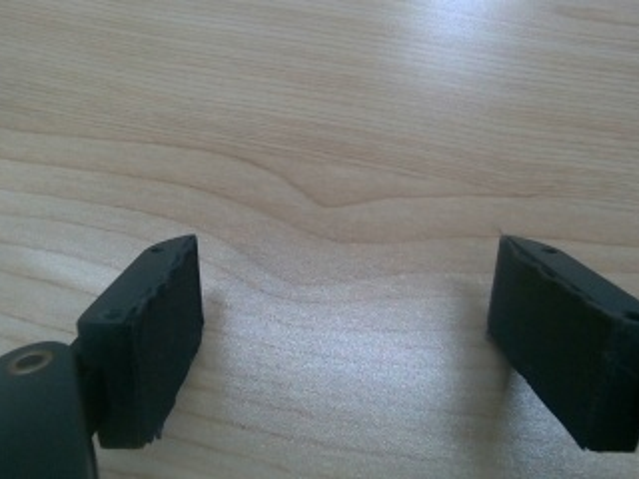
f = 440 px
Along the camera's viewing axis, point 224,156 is 0.130 m out.
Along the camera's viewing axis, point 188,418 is 0.094 m out.
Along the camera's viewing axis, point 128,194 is 0.123 m out.
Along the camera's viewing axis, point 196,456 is 0.091 m out.
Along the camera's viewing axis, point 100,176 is 0.126 m out.
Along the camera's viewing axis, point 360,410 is 0.096 m out.
